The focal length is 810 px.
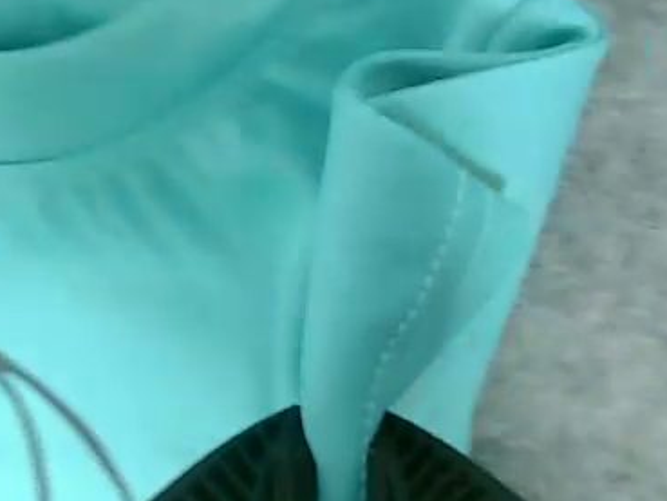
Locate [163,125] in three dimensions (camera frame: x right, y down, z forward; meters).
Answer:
(-0.031, -0.023, 0.154)

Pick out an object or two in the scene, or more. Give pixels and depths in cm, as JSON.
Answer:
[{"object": "teal shirt", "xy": [131, 217], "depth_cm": 15.8}]

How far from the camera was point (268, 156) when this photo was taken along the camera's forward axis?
153 millimetres

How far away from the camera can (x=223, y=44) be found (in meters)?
0.15

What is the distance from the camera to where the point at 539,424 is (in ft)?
0.56

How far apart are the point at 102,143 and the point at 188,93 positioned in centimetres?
1.9

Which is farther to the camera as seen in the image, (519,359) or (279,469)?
(519,359)

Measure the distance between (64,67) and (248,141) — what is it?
3.4 cm

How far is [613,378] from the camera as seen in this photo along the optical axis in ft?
0.55

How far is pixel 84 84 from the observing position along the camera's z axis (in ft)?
0.49

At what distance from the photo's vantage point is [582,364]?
168 millimetres

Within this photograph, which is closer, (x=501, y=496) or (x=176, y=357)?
(x=501, y=496)

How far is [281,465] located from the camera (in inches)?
4.63

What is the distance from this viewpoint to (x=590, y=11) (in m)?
0.15

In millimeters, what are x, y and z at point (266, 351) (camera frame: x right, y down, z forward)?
(-13, 20, 160)

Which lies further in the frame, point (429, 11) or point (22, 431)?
point (22, 431)

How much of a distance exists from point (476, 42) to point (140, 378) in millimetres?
91

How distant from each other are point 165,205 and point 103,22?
3.4cm
